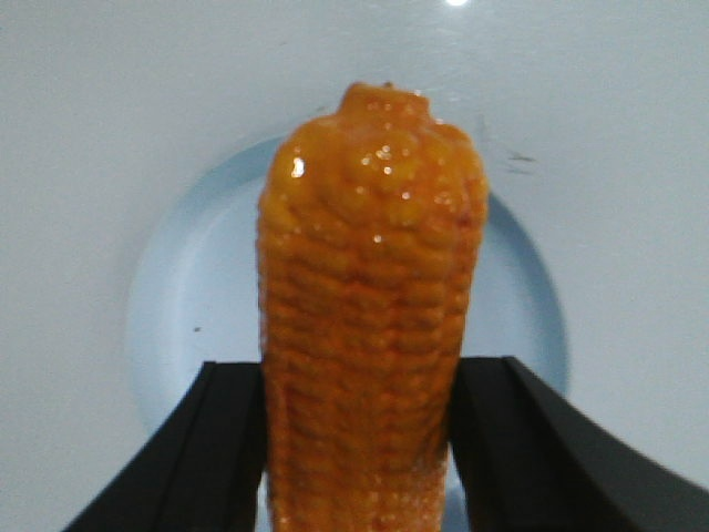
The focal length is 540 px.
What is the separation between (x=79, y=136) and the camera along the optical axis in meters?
0.26

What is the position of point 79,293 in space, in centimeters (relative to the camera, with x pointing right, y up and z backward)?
(-12.7, -1.9, -25.8)

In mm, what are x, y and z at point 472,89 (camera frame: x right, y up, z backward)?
(52, 71, -236)

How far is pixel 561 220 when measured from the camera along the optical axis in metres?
0.23

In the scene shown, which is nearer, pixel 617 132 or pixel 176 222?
pixel 617 132

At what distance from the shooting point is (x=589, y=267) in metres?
0.23

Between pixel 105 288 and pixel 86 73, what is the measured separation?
10.2cm

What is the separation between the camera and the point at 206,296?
9.70 inches

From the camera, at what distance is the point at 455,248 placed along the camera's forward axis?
9.6 centimetres

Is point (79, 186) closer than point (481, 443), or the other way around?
point (481, 443)

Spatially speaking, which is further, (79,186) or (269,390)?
(79,186)

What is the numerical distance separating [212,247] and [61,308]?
3.13 inches

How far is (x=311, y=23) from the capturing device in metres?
0.25

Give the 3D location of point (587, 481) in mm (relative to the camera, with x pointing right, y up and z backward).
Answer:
(32, -31, -74)

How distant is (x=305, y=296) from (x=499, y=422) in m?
0.04

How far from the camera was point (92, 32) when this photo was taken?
0.852 feet

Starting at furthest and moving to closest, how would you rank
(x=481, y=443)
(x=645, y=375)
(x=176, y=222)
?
(x=176, y=222) → (x=645, y=375) → (x=481, y=443)

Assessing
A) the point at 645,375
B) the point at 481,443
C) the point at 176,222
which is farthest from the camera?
the point at 176,222

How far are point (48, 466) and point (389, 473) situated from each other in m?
0.22

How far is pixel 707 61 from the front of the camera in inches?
8.87

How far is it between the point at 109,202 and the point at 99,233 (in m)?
0.01

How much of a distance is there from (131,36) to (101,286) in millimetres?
118

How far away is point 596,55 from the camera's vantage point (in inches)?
9.07
